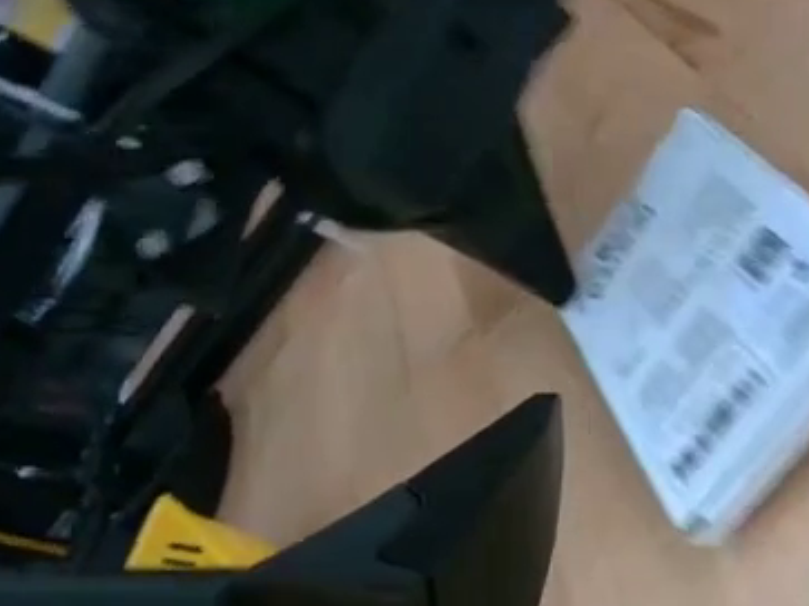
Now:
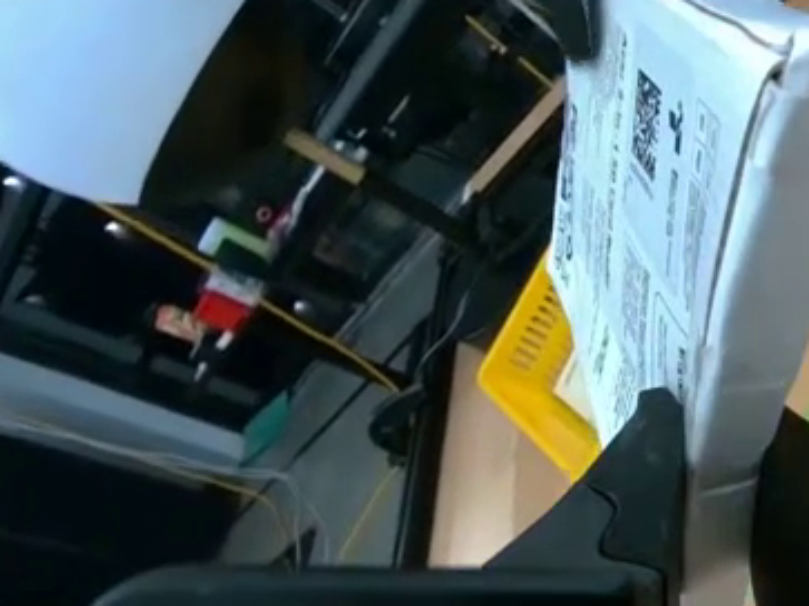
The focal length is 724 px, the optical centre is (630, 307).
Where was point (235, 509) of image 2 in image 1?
out of view
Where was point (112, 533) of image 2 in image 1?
out of view
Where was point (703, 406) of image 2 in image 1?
moved
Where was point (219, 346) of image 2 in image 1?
out of view
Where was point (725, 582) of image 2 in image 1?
moved
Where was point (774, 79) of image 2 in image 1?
moved
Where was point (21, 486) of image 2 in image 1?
out of view
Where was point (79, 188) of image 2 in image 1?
out of view
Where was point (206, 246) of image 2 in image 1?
out of view
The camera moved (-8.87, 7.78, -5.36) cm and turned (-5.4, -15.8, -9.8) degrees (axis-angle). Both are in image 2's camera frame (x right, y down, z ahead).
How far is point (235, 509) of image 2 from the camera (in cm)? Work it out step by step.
In image 1: out of view, so can't triangulate
Estimated depth ≈ 467.1 cm
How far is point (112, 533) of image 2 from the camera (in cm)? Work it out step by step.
In image 1: out of view, so can't triangulate
Estimated depth ≈ 418.6 cm
